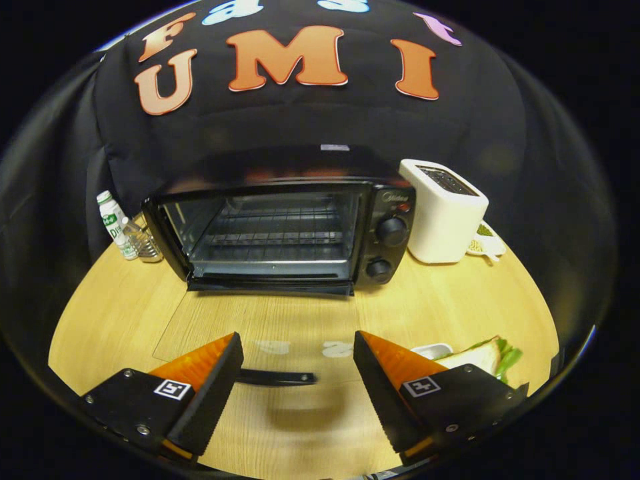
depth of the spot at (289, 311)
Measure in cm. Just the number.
29.8
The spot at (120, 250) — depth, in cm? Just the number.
33.8
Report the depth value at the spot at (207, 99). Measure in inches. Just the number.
18.3
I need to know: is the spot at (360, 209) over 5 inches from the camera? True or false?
true
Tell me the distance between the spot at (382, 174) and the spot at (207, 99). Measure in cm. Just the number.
62.1
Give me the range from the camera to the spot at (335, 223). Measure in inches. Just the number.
15.8
